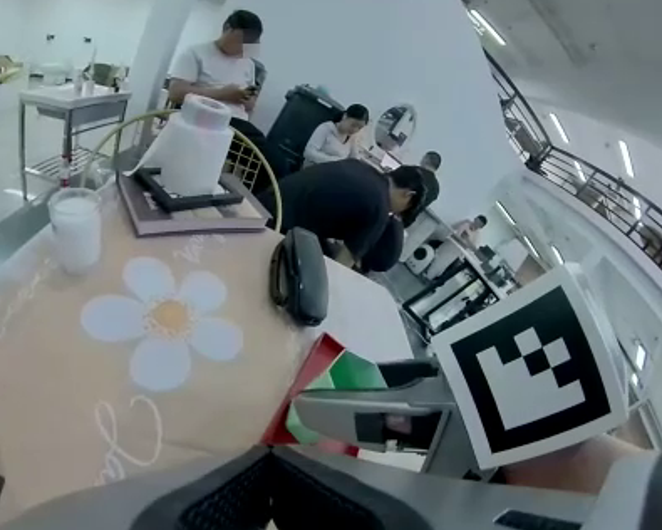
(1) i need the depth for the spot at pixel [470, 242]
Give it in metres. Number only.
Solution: 3.51
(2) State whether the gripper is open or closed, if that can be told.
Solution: unclear from this view
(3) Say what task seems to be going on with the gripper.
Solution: handling a red and green item at the table
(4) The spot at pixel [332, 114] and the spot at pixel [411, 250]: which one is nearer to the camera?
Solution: spot at pixel [332, 114]
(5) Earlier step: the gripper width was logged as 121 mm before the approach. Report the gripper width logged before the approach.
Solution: 121 mm
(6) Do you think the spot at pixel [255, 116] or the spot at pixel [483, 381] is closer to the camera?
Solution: spot at pixel [483, 381]
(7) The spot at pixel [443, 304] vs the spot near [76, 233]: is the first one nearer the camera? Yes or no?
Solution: no
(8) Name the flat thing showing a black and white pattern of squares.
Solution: a fiducial marker
